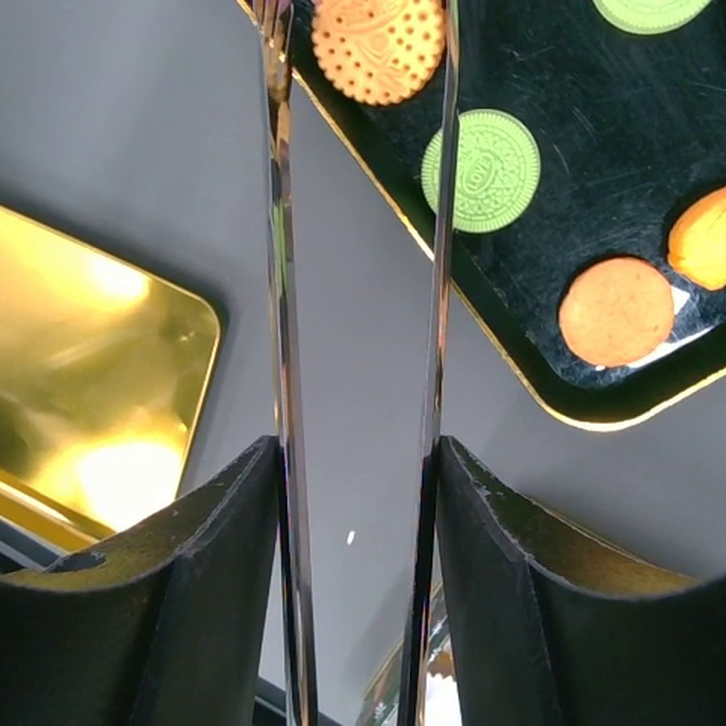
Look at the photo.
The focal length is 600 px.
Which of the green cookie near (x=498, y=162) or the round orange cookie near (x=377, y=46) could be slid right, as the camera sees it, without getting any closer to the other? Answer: the green cookie
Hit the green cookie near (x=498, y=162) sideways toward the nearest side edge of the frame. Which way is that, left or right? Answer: right
